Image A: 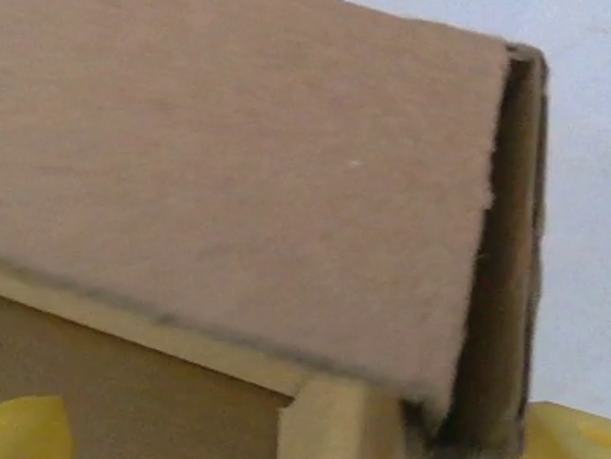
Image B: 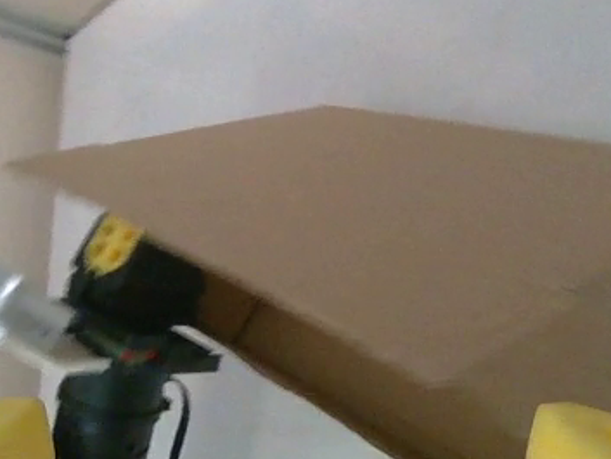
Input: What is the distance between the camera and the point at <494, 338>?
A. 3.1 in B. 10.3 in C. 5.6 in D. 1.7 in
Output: C
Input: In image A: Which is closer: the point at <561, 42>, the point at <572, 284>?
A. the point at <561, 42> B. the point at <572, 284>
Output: B
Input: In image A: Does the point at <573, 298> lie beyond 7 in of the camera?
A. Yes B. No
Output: A
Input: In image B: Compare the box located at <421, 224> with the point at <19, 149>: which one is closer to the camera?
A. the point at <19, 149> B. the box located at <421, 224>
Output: B
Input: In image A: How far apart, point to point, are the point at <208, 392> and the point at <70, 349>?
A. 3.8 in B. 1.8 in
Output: B
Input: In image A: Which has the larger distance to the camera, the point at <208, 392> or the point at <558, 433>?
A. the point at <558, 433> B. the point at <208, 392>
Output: B
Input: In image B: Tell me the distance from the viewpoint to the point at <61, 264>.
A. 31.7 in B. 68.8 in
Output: A
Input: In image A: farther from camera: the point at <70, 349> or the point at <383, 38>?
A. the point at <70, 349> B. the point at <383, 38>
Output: A
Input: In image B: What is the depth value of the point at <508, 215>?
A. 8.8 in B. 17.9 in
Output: A
